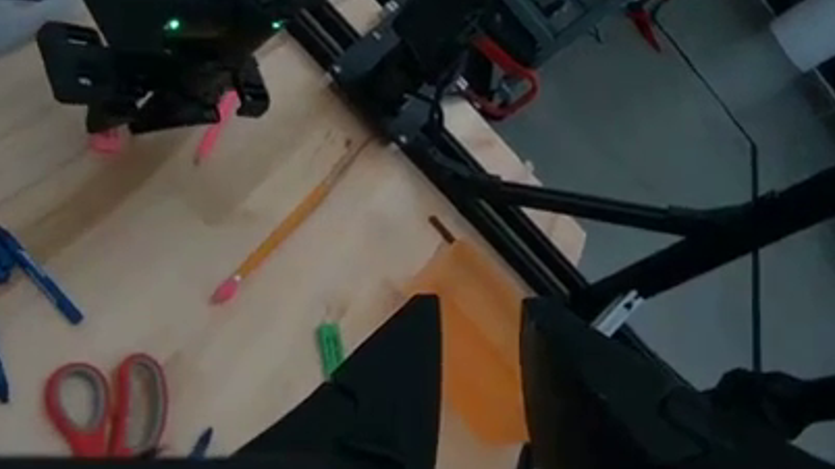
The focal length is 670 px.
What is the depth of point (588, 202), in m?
0.748
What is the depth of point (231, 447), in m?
0.503
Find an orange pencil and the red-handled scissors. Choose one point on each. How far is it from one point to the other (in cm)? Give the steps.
Orange pencil: pixel (227, 289), depth ~ 55.7 cm
Red-handled scissors: pixel (121, 428), depth ~ 45.2 cm
Gap in the image plane ~ 9.2 cm
Depth gap = 55.7 - 45.2 = 10.5 cm
Straight-line distance = sqrt(gap in the image plane**2 + depth gap**2) = sqrt(9.2**2 + 10.5**2) = 14.0 cm
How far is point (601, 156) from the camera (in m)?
3.264
